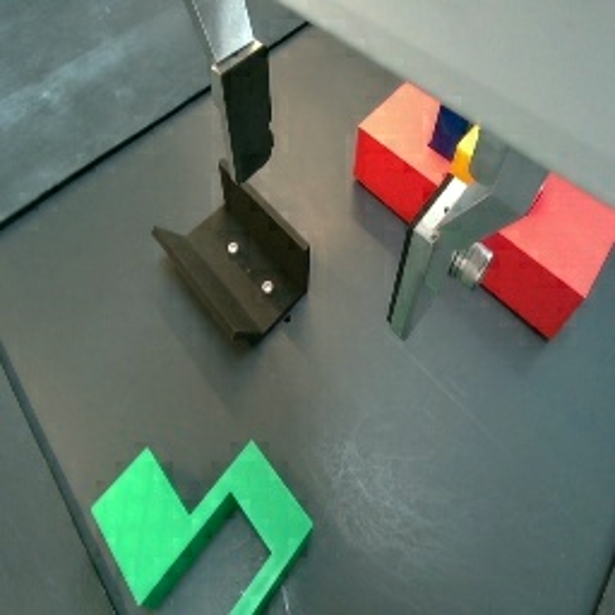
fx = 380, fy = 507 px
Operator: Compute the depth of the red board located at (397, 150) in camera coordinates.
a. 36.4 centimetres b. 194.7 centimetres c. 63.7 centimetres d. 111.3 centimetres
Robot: a
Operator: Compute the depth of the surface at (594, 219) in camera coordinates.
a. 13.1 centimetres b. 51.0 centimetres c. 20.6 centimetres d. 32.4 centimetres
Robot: d
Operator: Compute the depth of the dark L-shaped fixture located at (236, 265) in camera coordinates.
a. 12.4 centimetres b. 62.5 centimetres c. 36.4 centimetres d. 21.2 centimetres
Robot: c
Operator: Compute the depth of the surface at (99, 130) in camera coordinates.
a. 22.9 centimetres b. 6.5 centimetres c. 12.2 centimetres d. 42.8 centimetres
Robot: d
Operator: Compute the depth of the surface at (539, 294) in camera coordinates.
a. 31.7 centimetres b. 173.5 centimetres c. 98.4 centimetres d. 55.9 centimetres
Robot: a
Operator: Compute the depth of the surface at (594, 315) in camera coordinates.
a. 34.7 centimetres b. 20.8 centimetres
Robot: a
